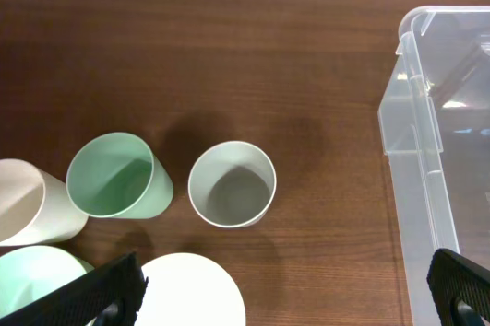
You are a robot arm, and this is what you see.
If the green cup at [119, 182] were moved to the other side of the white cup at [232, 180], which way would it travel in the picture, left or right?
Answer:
right
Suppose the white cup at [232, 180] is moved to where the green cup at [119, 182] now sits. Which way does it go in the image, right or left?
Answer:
left
